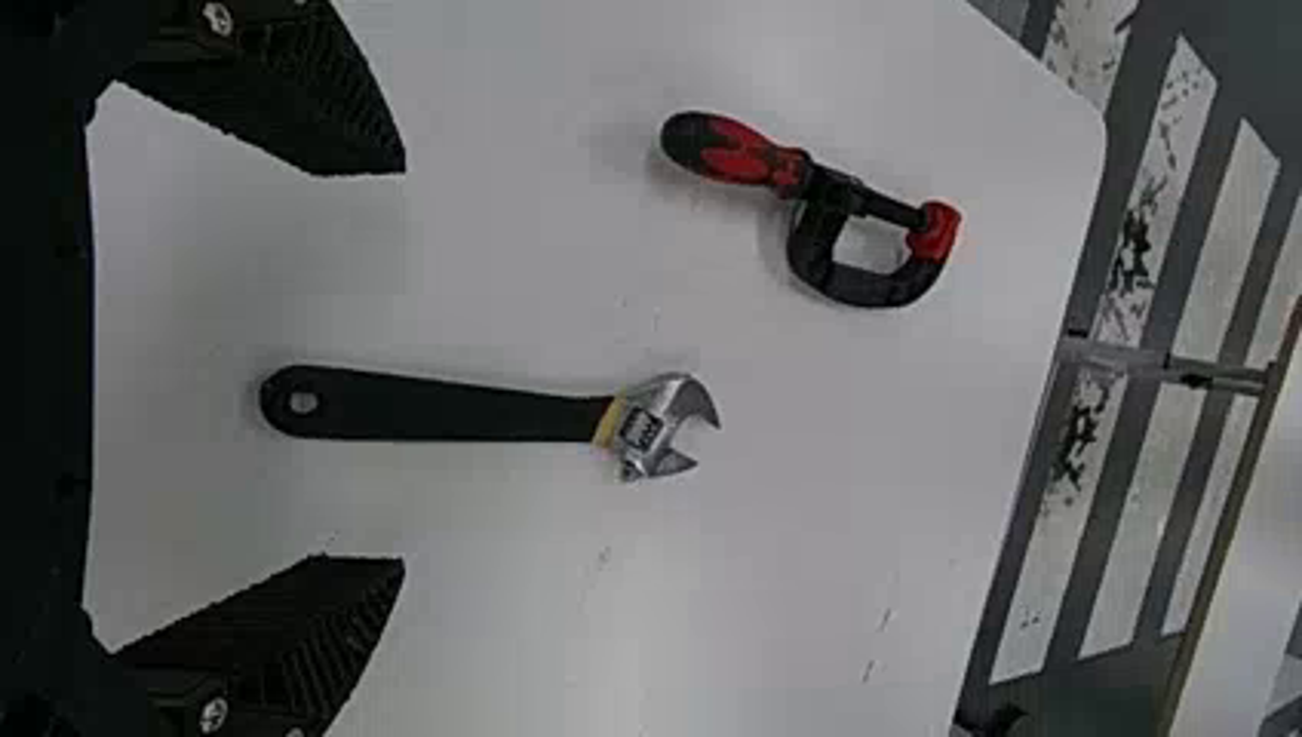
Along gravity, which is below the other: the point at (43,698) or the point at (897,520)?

point at (897,520)

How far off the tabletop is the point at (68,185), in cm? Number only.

14.0

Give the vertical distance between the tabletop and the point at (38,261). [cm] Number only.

14.3

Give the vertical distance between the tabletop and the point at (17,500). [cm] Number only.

14.8

